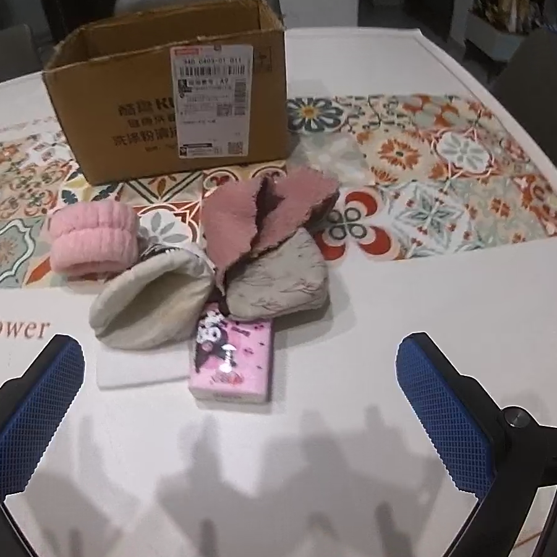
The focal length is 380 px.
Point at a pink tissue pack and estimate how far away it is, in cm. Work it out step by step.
Pixel: (232, 355)
Endpoints: (192, 350), (271, 356)
Size in the image = √((271 − 192)² + (356 − 350)²) = 79 px
True size ≈ 5.3 cm
Depth = focal length × true size / size in the image = 380 × 5.3 / 79 = 25.5 cm
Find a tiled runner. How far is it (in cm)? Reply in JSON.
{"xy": [431, 174], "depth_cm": 38.0}
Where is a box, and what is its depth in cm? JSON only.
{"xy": [177, 88], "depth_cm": 33.5}
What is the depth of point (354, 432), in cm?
22.2
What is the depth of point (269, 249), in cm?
30.8
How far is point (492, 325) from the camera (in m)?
0.26
